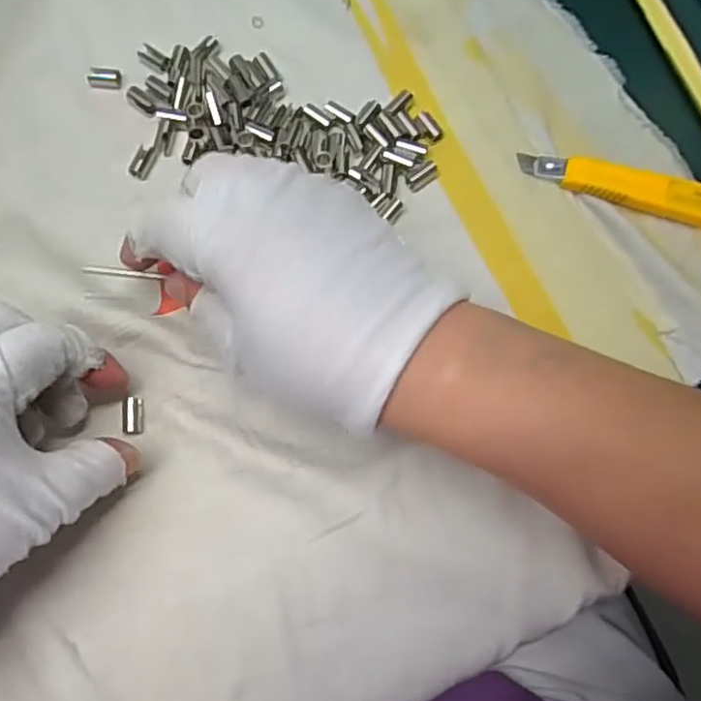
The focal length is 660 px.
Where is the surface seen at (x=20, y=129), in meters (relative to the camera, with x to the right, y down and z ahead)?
(-0.157, -0.105, 0.312)

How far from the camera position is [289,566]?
0.26 meters

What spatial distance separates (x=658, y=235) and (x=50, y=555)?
0.30 metres

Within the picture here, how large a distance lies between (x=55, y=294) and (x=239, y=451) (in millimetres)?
106

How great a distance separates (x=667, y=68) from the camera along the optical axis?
0.33 meters

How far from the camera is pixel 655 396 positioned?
9.27 inches

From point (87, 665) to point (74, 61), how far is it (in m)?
0.28

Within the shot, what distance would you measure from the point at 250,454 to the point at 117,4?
0.23 metres

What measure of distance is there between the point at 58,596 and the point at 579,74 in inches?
13.11

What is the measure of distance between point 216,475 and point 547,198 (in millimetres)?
194

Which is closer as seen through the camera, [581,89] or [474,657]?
[474,657]

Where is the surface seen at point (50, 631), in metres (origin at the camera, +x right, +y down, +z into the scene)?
(-0.118, 0.111, 0.252)

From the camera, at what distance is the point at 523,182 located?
0.31m

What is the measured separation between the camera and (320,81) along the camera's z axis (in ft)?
1.04

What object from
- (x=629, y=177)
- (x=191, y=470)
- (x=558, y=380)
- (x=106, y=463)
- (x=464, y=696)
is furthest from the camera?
(x=464, y=696)

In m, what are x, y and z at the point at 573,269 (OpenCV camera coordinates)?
(0.100, -0.036, 0.299)

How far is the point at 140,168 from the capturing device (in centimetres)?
30.5

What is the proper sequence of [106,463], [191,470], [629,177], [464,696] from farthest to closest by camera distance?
[464,696] → [629,177] → [191,470] → [106,463]

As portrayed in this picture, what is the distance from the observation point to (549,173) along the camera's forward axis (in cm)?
30.8

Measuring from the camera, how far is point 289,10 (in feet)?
1.08

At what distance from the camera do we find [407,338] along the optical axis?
0.21 meters

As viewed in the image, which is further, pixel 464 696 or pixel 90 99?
pixel 464 696

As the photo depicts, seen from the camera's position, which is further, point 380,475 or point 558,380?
point 380,475
